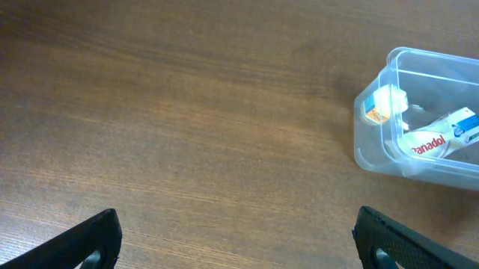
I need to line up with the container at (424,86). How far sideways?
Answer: I'd say 0.245m to the right.
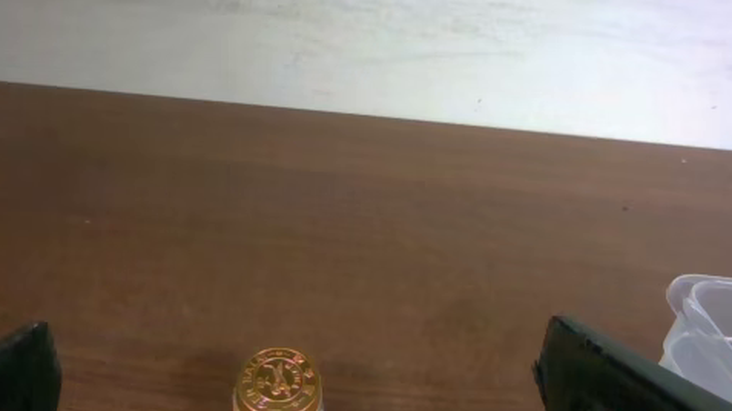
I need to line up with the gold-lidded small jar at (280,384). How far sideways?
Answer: I'd say 0.011m to the left.
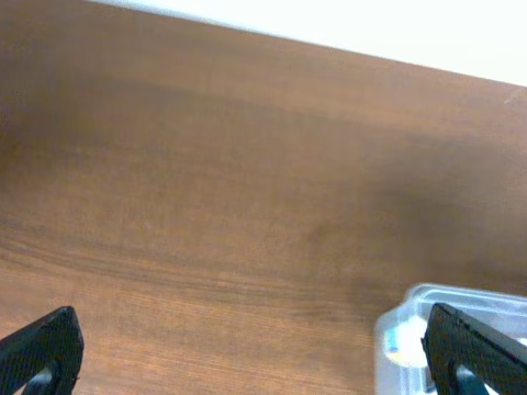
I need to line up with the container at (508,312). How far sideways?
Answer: I'd say 0.230m to the right.
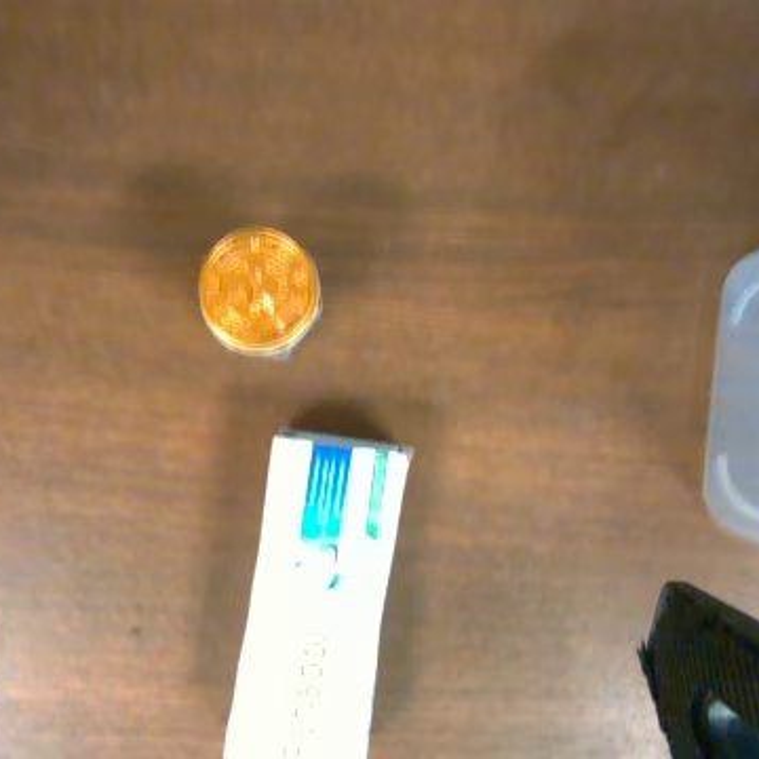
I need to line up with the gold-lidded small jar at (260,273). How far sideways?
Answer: I'd say 0.021m to the left.
